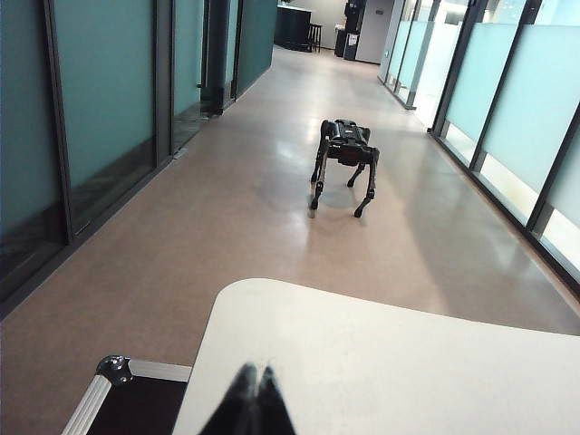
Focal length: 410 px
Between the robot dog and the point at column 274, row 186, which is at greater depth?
the point at column 274, row 186
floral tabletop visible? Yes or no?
no
